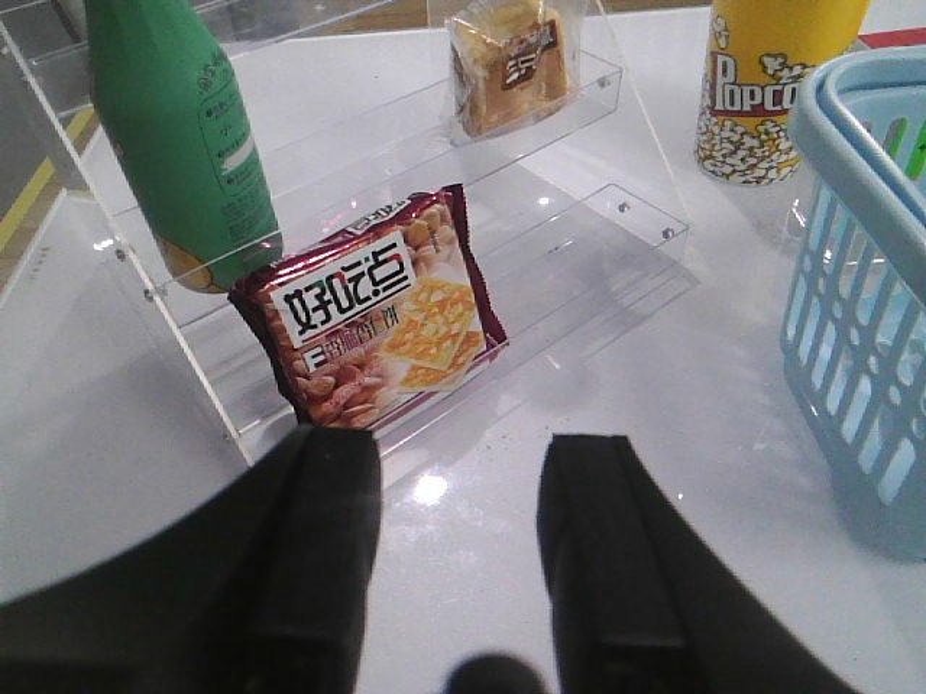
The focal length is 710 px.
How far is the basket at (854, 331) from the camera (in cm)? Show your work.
Real size ≈ 25.1 cm
Edges: (853, 54), (853, 527)
Size in pixels = 527 − 54 = 473 px
Distance from the camera = focal length × real size ÷ size in pixels = 710 × 25.1 ÷ 473 = 37.7 cm
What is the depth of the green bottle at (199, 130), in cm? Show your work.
Real size ≈ 6.3 cm
Edges: (119, 157), (247, 115)
Size in pixels = √((247 − 119)² + (157 − 115)²) = 135 px
Distance from the camera = focal length × real size ÷ size in pixels = 710 × 6.3 ÷ 135 = 33.1 cm
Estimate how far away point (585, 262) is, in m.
0.552
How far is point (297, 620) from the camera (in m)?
0.072
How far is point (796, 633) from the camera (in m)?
0.349
